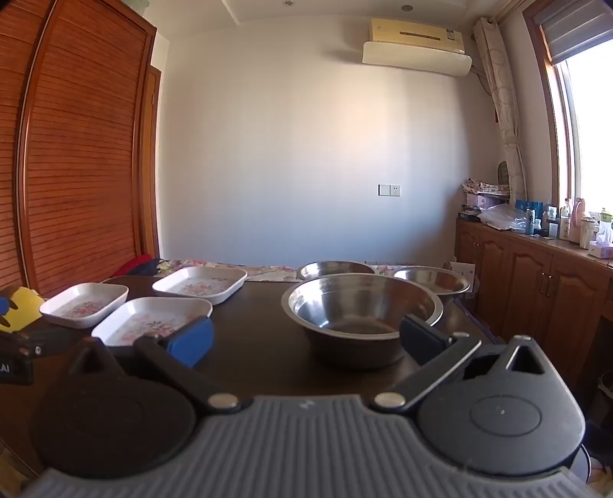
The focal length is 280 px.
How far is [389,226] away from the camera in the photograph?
214.0 centimetres

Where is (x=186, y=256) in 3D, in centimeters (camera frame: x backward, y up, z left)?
(-225.2, -4.7, 106.6)

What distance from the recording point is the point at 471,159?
6.542 ft

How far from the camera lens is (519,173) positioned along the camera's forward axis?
5.162 ft

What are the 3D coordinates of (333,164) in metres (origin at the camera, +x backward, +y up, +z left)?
(-2.071, 0.657, -0.176)

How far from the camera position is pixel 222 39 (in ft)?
6.185

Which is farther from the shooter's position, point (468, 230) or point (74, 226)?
point (468, 230)

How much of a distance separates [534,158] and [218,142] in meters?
2.412

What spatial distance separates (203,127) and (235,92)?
39.0 centimetres

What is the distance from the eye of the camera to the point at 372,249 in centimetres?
217.8

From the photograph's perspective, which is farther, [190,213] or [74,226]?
[190,213]

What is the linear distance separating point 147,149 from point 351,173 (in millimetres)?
1618

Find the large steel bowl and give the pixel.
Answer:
[362,314]

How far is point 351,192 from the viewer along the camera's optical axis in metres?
2.106

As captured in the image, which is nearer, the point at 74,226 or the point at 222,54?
the point at 74,226

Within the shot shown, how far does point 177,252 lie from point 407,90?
2378 mm

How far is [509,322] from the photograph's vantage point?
1.291 m

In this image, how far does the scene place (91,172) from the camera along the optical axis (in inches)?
30.92
